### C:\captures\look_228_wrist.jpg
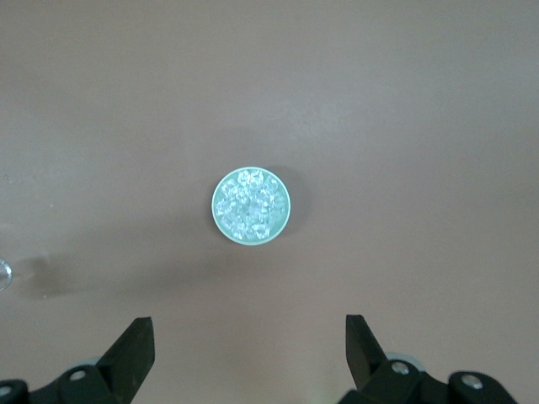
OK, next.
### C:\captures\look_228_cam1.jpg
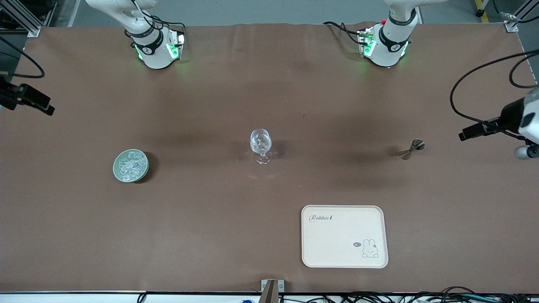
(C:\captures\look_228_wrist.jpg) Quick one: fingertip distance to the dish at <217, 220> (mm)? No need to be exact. Roughly 410 mm.
